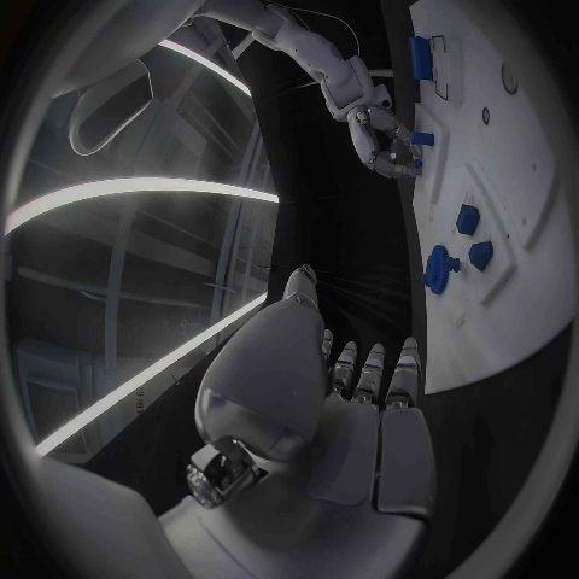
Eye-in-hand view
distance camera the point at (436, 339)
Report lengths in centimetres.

16.6 centimetres

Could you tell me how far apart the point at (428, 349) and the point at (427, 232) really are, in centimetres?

15.6 centimetres

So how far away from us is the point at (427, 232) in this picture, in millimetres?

217 millimetres

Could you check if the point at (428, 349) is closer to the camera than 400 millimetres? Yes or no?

yes

